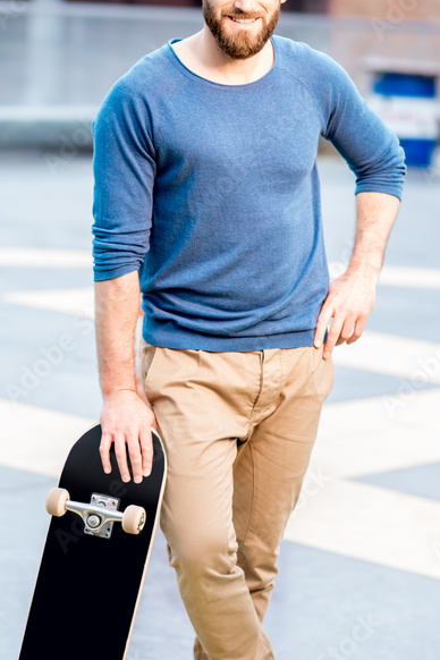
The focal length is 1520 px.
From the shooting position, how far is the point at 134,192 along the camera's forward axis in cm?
324

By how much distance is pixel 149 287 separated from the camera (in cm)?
342

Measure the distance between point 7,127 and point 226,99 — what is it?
42.3 ft

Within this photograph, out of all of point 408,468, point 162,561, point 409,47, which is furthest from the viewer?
point 409,47

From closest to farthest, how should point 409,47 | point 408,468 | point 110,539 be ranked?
point 110,539
point 408,468
point 409,47

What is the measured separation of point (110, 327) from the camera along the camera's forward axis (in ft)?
10.8

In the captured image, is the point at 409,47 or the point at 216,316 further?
the point at 409,47

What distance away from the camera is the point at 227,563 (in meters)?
3.30

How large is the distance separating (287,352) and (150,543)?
1.80ft

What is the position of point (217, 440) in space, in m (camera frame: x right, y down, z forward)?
(-0.01, 0.24, 3.36)

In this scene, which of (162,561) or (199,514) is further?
(162,561)

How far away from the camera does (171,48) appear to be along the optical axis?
3.34 metres

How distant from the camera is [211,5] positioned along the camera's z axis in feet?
10.6

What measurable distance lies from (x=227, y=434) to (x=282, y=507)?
0.29 metres

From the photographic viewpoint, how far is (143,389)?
11.2ft

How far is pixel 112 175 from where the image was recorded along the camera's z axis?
3.24 metres

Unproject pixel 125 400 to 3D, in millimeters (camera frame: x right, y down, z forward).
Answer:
(-206, 154, 3297)

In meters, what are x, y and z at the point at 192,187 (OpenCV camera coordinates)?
(-0.06, -0.31, 3.28)

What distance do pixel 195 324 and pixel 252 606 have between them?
64 cm

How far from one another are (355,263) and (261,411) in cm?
43

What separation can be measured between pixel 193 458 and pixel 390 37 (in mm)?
16412

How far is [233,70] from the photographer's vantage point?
331 cm

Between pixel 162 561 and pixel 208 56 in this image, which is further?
pixel 162 561
